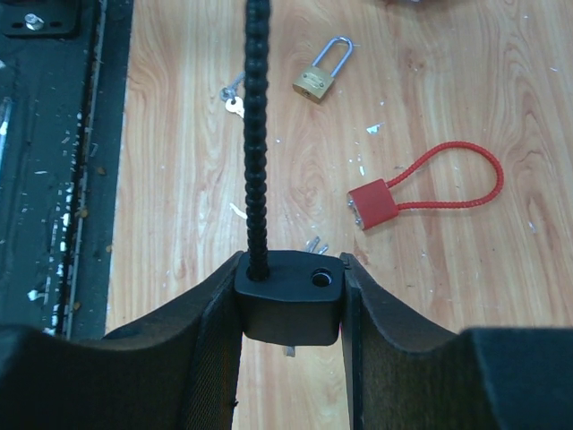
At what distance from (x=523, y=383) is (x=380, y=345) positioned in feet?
0.113

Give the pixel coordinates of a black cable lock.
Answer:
(293, 297)

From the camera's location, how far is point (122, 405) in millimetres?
55

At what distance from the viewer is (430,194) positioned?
32.5cm

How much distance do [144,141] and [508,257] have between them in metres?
0.329

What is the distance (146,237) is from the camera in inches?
12.82

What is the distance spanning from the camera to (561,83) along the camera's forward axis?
35.0 centimetres

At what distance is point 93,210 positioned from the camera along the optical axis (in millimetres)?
345

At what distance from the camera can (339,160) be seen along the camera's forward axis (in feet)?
1.107

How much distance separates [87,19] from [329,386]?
1.341 feet

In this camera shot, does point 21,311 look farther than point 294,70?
No

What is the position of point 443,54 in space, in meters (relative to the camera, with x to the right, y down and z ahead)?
(0.154, -0.157, 0.364)

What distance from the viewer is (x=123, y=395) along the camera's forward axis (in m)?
0.054

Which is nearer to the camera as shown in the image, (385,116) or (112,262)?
(112,262)

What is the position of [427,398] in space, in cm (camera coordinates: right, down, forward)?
(1.7, 2.2, 4.5)

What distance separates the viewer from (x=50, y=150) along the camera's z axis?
1.154 ft

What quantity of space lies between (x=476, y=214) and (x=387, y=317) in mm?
274
